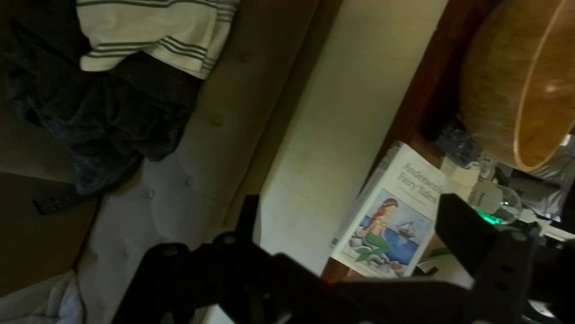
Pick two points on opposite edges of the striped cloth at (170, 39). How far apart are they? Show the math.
Real span: about 26.9 cm
Edges: (89, 39), (225, 39)
Apparent span = 225 - 89 = 136 px
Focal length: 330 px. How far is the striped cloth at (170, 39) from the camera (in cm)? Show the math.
Distance = focal length * real span / apparent span = 330 * 26.9 / 136 = 65.3 cm
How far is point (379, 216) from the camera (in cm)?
48.7
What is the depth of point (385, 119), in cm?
67.5
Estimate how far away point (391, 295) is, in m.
0.090
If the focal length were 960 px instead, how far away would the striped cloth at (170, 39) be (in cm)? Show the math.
Distance = focal length * real span / apparent span = 960 * 26.9 / 136 = 189.9 cm
